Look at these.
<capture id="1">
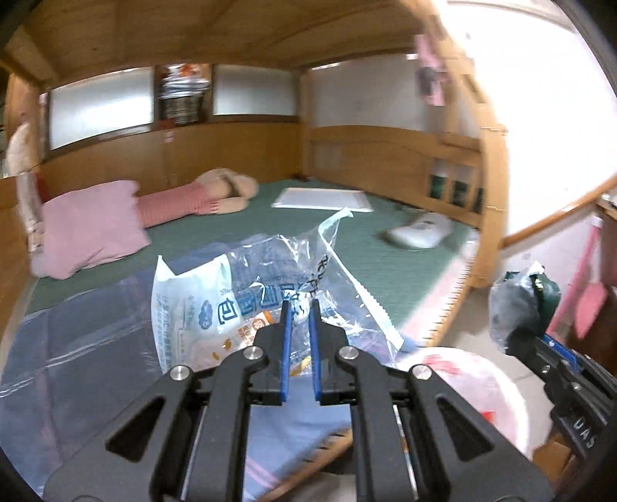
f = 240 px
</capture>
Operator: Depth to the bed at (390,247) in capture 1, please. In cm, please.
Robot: About 81.2 centimeters.
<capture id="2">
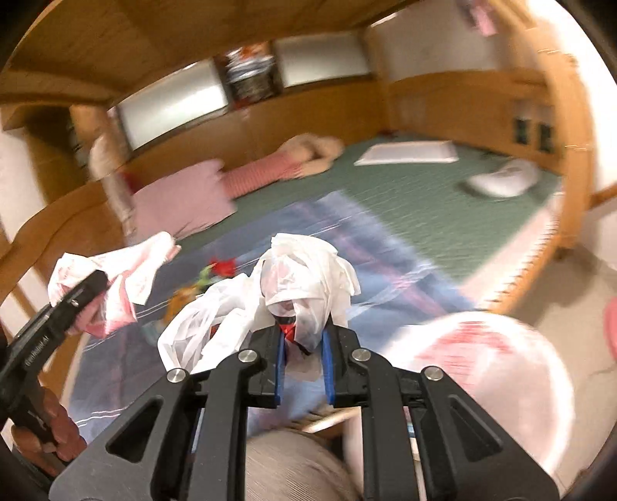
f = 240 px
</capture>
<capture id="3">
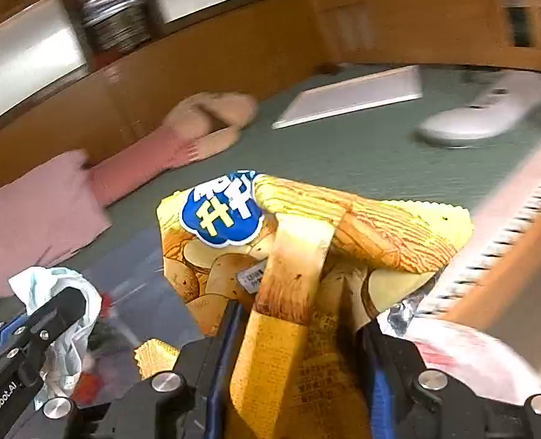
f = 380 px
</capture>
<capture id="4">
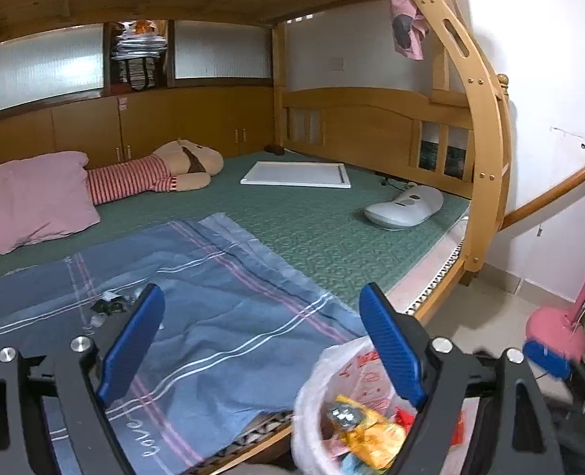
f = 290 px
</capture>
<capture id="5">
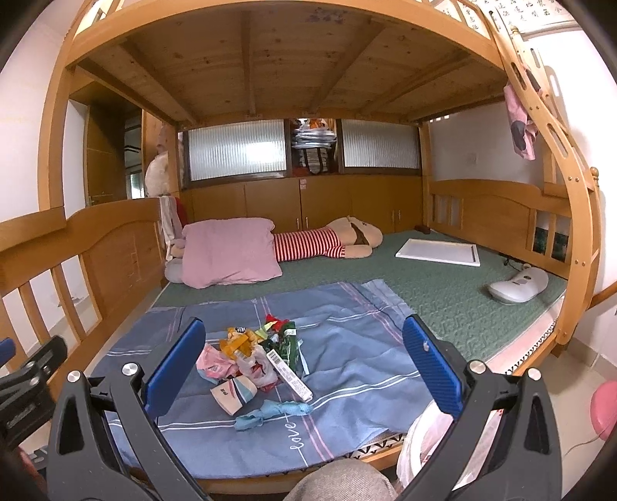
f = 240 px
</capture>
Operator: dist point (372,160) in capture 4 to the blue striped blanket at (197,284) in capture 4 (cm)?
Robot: About 116.4 centimeters.
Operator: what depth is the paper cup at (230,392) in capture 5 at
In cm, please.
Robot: About 40.5 centimeters.
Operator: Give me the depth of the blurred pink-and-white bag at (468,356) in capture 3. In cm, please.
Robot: About 31.0 centimeters.
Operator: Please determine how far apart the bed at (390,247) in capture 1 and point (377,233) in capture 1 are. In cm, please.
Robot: About 13.0 centimeters.
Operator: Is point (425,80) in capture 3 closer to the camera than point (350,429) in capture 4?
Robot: No.
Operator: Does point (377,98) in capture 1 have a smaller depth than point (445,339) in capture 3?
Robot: No.
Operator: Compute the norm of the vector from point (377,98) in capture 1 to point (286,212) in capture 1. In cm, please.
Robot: About 98.1 centimeters.
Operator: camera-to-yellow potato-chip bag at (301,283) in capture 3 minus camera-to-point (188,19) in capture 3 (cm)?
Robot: About -145.2 centimeters.
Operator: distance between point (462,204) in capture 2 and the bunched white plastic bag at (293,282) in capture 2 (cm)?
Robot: About 69.4 centimeters.
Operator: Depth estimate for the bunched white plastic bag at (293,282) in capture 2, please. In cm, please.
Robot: About 9.9 centimeters.
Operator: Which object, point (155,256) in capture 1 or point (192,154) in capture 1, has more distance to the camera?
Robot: Point (192,154) in capture 1.
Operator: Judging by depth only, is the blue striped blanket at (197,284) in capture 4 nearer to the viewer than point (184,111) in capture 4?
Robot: Yes.
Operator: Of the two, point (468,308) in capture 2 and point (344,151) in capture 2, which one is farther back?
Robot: Point (344,151) in capture 2.
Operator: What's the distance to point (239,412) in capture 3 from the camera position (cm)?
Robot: About 8.6 centimeters.
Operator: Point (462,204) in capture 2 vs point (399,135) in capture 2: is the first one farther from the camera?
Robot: No.
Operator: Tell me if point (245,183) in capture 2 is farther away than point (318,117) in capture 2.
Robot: No.
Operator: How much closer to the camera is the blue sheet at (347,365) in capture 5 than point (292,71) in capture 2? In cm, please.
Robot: 76.1 centimeters.
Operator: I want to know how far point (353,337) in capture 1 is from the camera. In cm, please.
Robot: About 13.3 centimeters.
